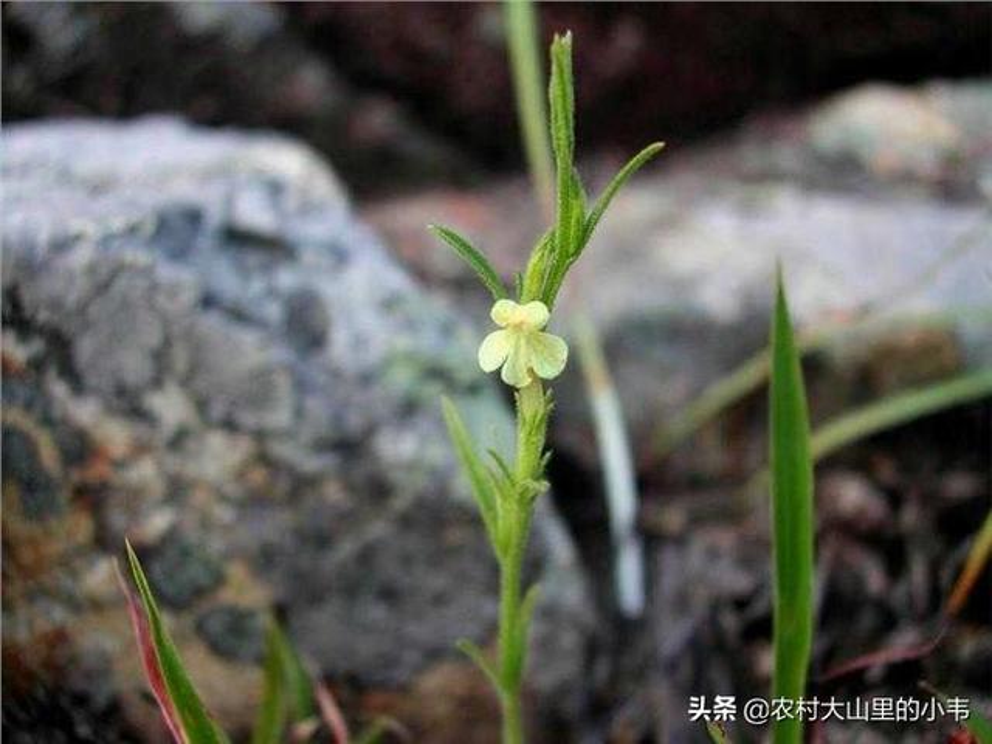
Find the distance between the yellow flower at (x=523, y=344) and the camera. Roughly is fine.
6 inches or so.
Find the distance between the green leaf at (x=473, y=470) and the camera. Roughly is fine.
6 inches or so.
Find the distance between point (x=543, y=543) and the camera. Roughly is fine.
8 inches or so.
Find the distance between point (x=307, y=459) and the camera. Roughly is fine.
8 inches or so.
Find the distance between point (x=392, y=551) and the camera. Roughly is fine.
8 inches or so.
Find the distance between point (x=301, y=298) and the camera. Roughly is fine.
8 inches or so.
